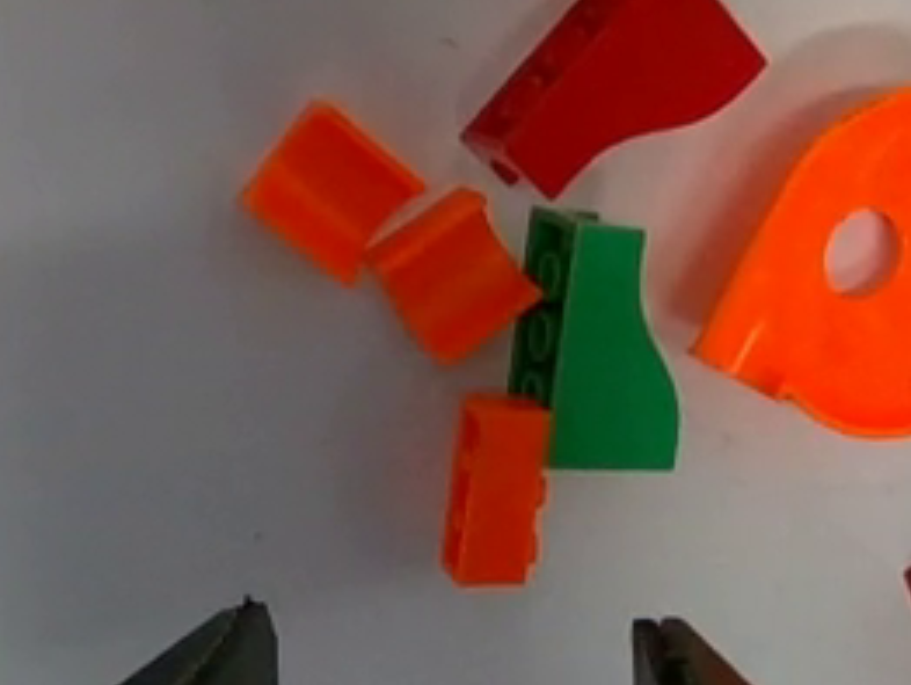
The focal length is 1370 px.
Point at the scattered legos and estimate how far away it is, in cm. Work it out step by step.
Location: (603, 359)
Opposite edges: (592, 217), (592, 471)
Span in the image = 471 − 217 = 254 px
Physical span ≈ 3.2 cm
Depth = focal length × physical span / span in the image = 1370 × 3.2 / 254 = 17.3 cm
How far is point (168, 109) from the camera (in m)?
0.160
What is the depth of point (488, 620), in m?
0.197
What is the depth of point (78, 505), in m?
0.171
